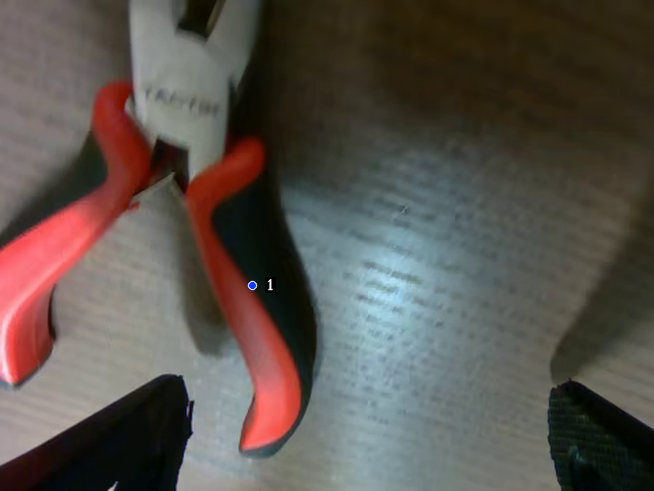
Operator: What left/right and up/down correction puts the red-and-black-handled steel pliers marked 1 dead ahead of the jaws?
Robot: 0.8 inches left and 1.3 inches up.
